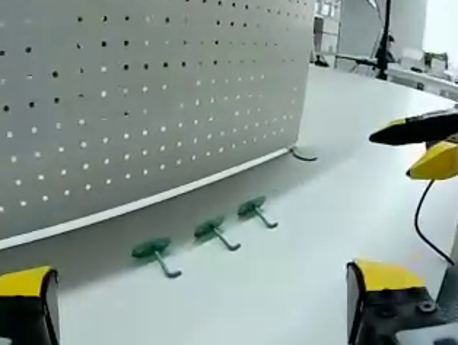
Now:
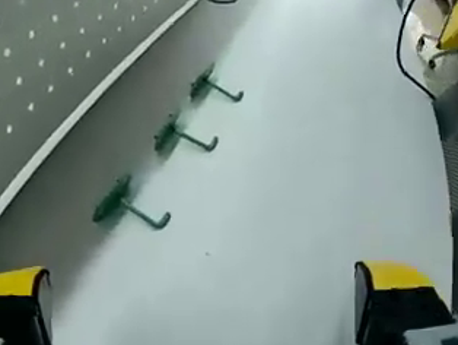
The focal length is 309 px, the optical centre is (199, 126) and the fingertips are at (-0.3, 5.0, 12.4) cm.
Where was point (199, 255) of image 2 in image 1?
[193, 306]
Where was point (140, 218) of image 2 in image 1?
[161, 267]
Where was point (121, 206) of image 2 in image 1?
[154, 256]
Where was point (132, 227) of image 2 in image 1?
[152, 270]
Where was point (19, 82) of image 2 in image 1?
[106, 162]
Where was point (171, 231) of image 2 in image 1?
[178, 283]
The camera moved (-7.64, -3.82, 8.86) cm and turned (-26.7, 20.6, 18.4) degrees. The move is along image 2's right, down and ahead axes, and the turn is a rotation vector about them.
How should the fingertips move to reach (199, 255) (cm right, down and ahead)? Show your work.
Match in image 1: (193, 306)
Lens distortion: too large to triangulate
Estimated depth ≈ 19.0 cm
Right of the camera ≈ 0.0 cm
Down from the camera ≈ 8.4 cm
From the fingertips = (right, down, depth) − fingertips = (0.0, 8.4, 19.0) − (-0.3, 5.0, 12.4) = (0.3, 3.4, 6.6) cm
Is that point where the fingertips would close? no
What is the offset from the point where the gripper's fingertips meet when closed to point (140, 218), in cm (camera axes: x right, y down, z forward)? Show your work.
Match in image 1: (161, 267)
Lens distortion: too large to triangulate
Estimated depth ≈ 20.9 cm
Right of the camera ≈ -4.1 cm
Down from the camera ≈ 6.5 cm
From the fingertips = (right, down, depth) − fingertips = (-4.1, 6.5, 20.9) − (-0.3, 5.0, 12.4) = (-3.8, 1.5, 8.5) cm
Is that point where the fingertips would close? no
